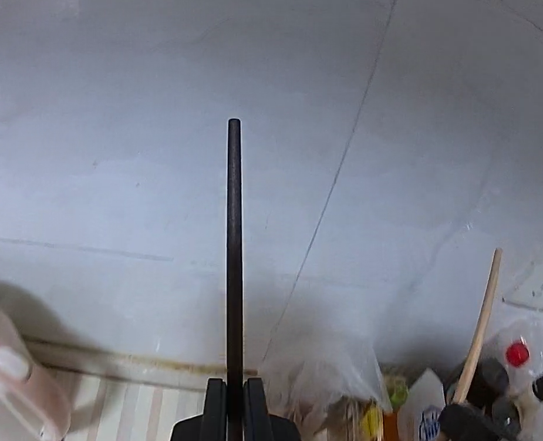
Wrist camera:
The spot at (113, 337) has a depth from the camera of 365 millimetres.
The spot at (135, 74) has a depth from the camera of 209 millimetres.
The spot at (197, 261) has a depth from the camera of 306 millimetres.
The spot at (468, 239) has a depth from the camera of 305 millimetres.
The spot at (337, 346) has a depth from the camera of 372 millimetres.
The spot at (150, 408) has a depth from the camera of 380 millimetres.
